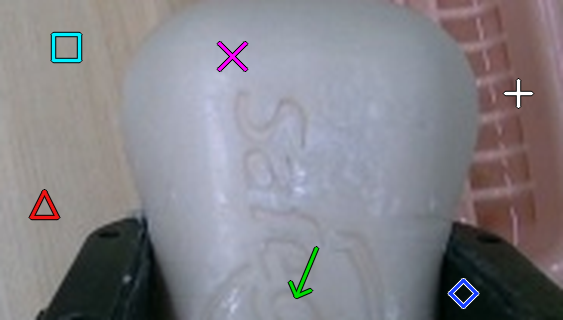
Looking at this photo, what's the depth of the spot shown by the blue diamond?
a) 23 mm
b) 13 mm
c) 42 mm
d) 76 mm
d

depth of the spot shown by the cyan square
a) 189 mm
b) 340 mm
a

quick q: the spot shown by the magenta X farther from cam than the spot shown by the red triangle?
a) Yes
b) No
b

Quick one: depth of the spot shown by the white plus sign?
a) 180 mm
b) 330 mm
a

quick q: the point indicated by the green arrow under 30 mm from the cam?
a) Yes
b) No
b

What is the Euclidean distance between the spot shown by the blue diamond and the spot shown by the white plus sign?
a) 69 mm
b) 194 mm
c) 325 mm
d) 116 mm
d

